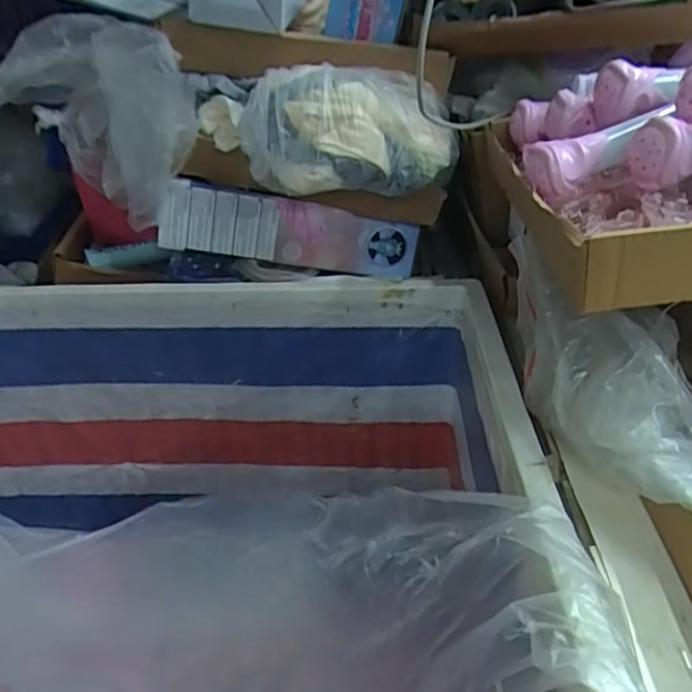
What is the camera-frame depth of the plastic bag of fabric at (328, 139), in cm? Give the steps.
Edge pixels: (233, 134), (457, 138)
Physical size parallel to the image plane ≈ 26.5 cm
Size in the image = √((457 - 233)² + (138 - 134)²) = 224 px
Focal length ≈ 620 px
Depth = focal length · physical size / size in the image = 620 · 26.5 / 224 = 73.3 cm
